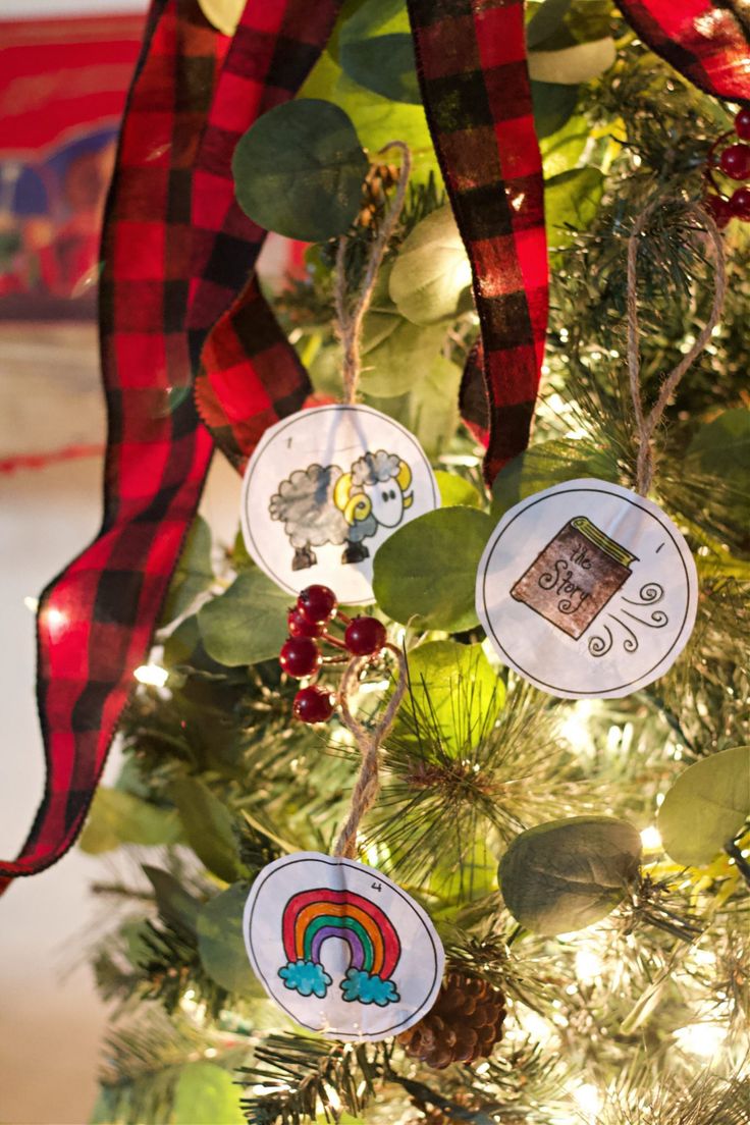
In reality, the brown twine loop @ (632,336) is 24 mm wide.
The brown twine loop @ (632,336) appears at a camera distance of 471 mm.
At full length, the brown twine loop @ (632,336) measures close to 89 mm.
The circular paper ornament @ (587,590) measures 67 mm across.
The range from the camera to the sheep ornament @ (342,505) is 524 mm.
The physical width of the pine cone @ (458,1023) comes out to 35 mm.
